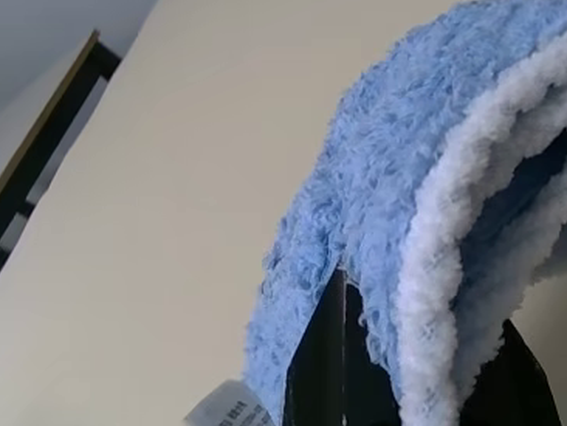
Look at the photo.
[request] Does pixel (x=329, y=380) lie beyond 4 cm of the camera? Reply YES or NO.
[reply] YES
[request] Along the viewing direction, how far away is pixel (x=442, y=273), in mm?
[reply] The depth is 71 mm.
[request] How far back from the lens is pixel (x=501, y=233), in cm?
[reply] 8.4 cm from the camera.
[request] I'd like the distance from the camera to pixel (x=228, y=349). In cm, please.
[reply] I'd estimate 35.9 cm.
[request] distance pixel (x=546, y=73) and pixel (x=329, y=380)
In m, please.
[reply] roughly 0.049 m
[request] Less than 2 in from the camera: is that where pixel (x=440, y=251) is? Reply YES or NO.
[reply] NO
